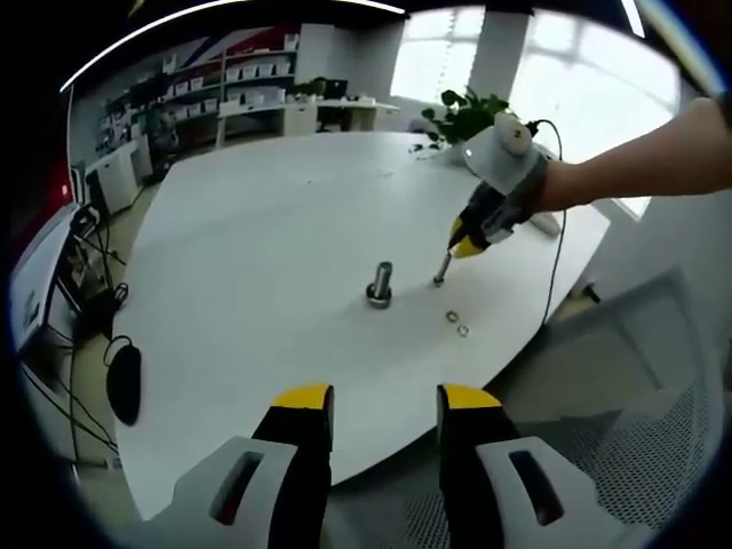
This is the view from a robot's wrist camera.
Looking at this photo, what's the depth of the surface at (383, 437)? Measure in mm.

I'd estimate 215 mm.

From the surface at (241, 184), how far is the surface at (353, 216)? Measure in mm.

Somewhere around 355 mm.

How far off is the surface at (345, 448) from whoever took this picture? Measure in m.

0.201 m, roughly.

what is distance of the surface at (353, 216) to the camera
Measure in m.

That's 0.489 m.

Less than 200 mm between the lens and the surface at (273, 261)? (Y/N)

N

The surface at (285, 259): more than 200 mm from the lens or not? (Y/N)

Y

